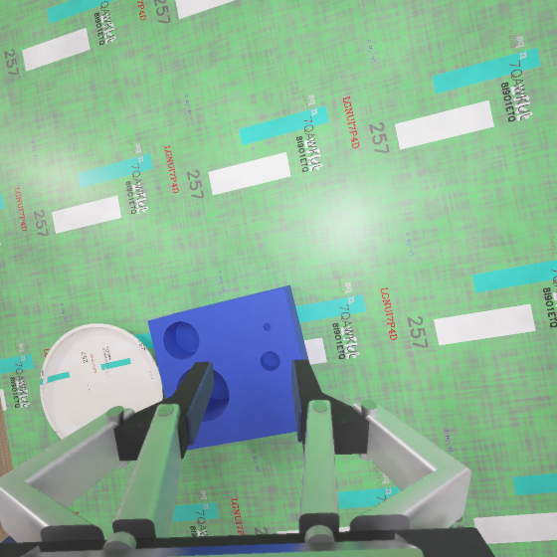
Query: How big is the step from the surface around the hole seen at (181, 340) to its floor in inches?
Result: 0.8
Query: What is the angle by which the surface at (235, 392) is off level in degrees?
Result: 0
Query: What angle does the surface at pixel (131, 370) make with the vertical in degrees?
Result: 90
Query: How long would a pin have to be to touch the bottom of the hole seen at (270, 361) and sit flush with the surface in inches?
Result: 0.4
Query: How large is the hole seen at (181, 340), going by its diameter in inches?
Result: 1.2
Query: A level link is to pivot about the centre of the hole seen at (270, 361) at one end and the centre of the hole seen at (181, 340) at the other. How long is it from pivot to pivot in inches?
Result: 3.0
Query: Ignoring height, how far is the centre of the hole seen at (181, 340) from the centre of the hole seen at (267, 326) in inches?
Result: 2.9
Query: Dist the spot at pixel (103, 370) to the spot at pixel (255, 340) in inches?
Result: 7.6
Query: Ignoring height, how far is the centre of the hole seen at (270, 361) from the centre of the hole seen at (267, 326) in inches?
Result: 1.1
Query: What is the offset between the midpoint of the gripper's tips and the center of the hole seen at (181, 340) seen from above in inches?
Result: 3.2
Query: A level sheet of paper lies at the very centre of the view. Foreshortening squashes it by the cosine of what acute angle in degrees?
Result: 7
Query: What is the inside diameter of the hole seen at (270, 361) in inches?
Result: 0.6
